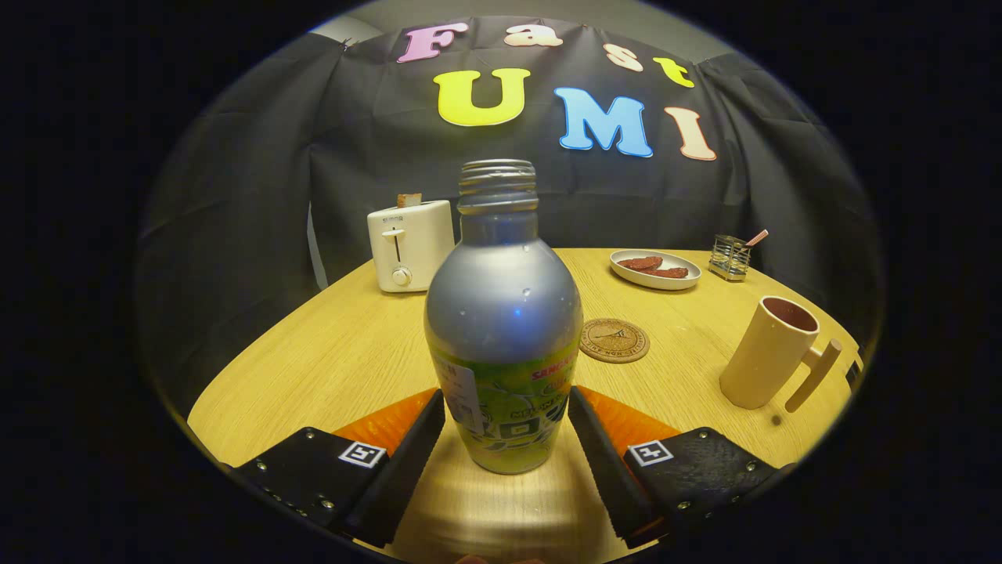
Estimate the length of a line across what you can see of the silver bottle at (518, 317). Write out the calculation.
Actual span ≈ 5.9 cm
Endpoints: (426, 301), (581, 329)
Span in the image = √((581 − 426)² + (329 − 301)²) = 158 px
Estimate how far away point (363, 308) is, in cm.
36.9
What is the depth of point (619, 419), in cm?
10.0
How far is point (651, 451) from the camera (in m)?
0.063
